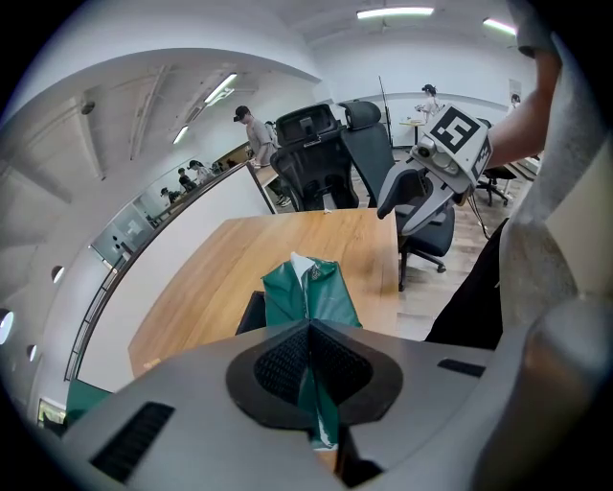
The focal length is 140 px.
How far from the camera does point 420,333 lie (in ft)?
2.396

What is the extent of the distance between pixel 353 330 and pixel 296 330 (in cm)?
3.8

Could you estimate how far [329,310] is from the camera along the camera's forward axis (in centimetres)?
12.6

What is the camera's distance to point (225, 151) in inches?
168.52

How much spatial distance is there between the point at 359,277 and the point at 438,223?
0.479 m

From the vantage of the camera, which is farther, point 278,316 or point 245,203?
point 245,203

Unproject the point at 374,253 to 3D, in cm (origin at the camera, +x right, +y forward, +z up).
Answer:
(19.0, 37.2, -2.0)

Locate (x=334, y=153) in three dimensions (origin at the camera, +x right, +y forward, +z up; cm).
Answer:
(17.5, 76.9, 55.5)

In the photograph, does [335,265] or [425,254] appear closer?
[335,265]

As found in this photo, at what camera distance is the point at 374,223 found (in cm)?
45.3

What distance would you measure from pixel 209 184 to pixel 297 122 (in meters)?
0.703

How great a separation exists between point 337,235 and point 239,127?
5408 mm

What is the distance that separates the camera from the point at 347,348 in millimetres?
66

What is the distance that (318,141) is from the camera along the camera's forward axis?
0.679m

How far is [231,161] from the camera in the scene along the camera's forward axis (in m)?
4.546

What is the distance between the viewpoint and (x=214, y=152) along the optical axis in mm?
4317

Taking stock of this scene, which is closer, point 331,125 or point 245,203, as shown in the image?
point 331,125
